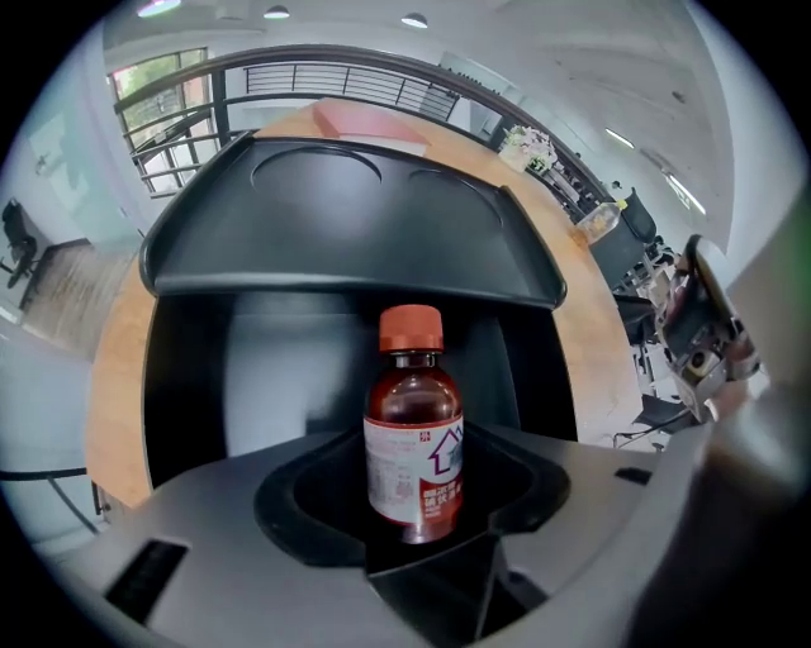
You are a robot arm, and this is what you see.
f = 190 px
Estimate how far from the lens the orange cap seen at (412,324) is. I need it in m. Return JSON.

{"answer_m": 0.080}

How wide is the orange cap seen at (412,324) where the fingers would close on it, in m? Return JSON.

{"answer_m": 0.019}

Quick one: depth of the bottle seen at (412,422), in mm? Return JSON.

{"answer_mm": 72}

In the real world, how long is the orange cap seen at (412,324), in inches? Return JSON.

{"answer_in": 1.1}

